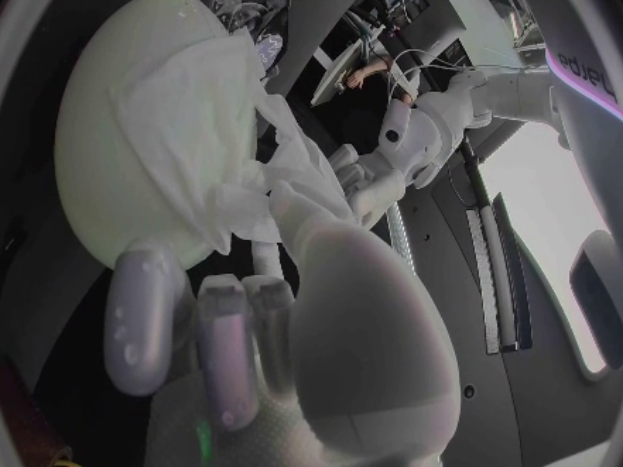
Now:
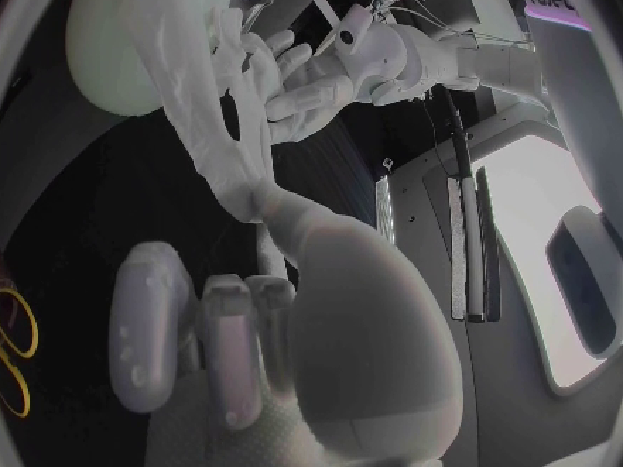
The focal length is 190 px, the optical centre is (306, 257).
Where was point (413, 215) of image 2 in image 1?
[428, 233]
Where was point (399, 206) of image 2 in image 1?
[411, 225]
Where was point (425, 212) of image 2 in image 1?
[440, 227]
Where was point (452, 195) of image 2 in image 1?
[473, 227]
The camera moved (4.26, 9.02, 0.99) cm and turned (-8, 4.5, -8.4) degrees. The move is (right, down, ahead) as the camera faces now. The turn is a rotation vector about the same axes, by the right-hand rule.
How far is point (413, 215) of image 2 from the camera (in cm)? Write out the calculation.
In image 1: (428, 233)
Lens distortion: too large to triangulate
Depth ≈ 187.9 cm
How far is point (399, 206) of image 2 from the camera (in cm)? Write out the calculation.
In image 1: (411, 225)
Lens distortion: too large to triangulate
Depth ≈ 214.8 cm
